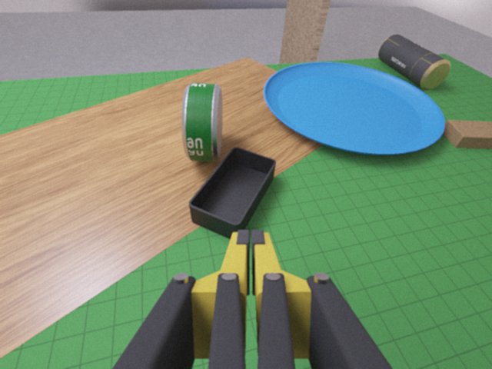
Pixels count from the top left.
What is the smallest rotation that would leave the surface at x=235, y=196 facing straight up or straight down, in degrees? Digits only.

0

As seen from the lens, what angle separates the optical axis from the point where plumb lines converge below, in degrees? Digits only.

44

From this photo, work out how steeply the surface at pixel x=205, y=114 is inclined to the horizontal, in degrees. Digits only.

44

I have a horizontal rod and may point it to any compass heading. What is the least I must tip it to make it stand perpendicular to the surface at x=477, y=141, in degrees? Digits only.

1

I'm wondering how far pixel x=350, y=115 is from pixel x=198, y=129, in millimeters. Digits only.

250

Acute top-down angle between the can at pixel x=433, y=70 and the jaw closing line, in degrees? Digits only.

74

